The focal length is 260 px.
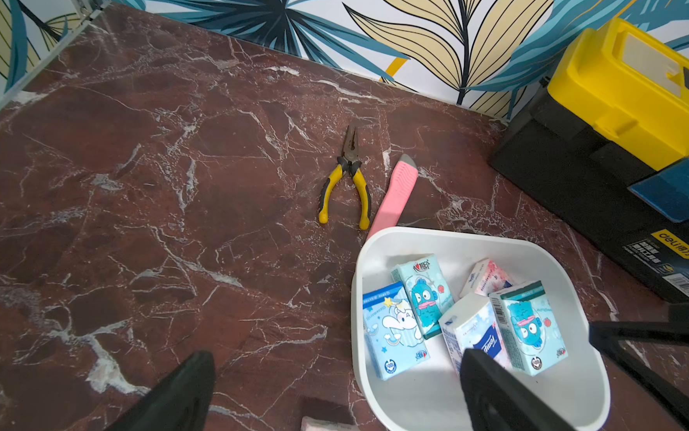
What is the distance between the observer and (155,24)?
39.9 cm

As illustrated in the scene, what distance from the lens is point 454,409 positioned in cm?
25.5

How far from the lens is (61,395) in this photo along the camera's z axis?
20.4 cm

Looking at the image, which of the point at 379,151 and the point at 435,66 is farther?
the point at 435,66

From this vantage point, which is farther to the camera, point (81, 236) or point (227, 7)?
point (227, 7)

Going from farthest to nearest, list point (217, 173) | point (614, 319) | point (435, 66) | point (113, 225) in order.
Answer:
point (435, 66) → point (614, 319) → point (217, 173) → point (113, 225)

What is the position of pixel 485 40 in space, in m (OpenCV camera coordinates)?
(0.230, -0.269, 0.431)

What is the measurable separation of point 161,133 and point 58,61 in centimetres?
17.2

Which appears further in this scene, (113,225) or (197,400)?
(113,225)

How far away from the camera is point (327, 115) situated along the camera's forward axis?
1.323 feet

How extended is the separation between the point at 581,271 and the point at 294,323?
418 mm

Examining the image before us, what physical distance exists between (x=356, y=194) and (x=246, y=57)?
282mm

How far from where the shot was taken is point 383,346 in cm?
25.1

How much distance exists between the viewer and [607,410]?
0.242m

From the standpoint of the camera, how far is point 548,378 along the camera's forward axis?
29.9 centimetres

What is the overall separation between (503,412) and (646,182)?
401 mm

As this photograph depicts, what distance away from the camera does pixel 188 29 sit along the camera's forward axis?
41.0cm

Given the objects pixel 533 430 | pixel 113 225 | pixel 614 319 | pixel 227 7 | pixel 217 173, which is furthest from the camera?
pixel 227 7

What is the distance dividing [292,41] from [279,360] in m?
0.463

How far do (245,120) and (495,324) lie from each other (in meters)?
0.379

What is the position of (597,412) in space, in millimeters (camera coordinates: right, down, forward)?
(225, 164, 241)

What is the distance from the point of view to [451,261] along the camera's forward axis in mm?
329

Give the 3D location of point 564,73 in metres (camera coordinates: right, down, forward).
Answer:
(0.255, -0.154, 0.309)
